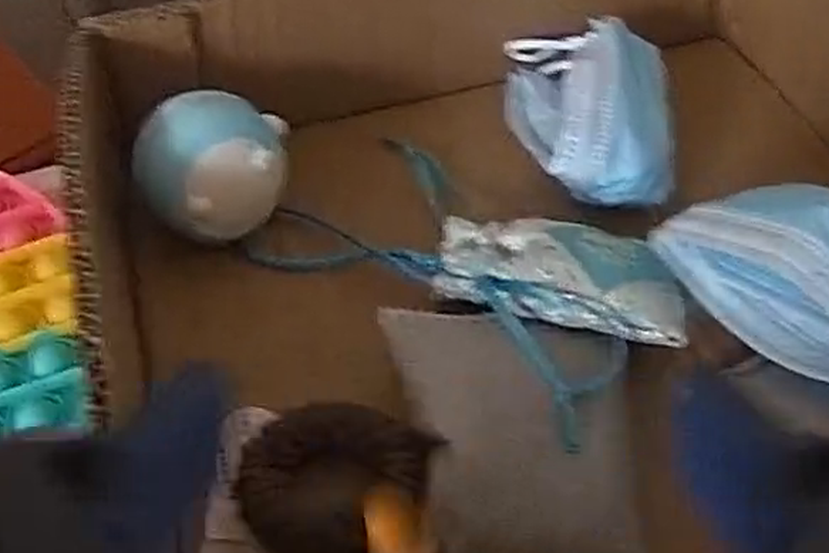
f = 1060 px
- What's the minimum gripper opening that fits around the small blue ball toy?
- 4.7 centimetres
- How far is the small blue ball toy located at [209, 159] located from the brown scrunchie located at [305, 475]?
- 10.1 centimetres
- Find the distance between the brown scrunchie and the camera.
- 25.2 centimetres
